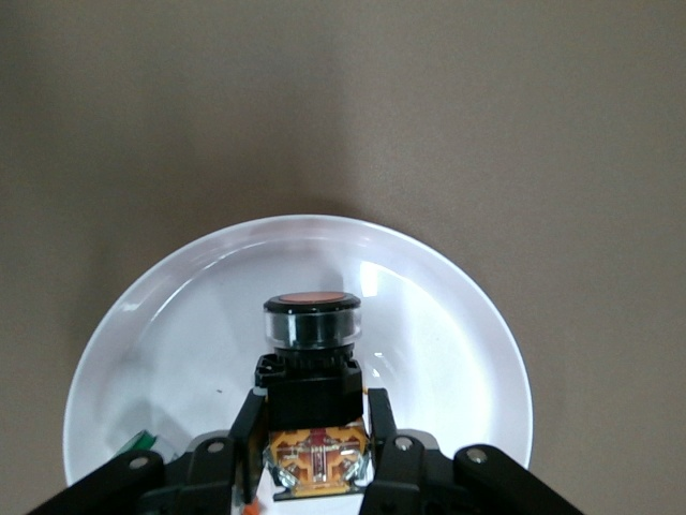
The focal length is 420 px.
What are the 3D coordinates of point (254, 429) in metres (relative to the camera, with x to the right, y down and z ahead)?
(-0.029, 0.055, 0.132)

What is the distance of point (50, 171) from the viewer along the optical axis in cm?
15.9

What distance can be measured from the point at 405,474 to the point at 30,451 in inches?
6.52

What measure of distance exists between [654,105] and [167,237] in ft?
0.691

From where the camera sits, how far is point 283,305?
139 millimetres

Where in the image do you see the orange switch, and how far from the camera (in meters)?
[311,355], 0.138 meters

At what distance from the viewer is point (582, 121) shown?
0.569 feet

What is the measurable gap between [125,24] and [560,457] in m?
0.261

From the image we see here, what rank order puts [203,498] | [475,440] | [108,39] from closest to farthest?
[203,498] → [108,39] → [475,440]

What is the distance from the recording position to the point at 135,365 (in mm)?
166

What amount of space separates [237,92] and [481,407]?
0.165 m

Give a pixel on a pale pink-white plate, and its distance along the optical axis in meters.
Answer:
[450,355], 0.176 meters

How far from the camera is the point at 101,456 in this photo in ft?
0.539

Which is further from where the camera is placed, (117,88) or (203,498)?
(117,88)

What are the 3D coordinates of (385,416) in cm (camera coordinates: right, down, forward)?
(1.3, 5.2, 13.5)

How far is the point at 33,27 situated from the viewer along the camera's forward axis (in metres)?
0.152

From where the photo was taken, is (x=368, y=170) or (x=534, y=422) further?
(x=534, y=422)

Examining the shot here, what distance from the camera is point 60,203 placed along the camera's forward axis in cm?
16.0

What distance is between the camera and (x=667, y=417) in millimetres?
195
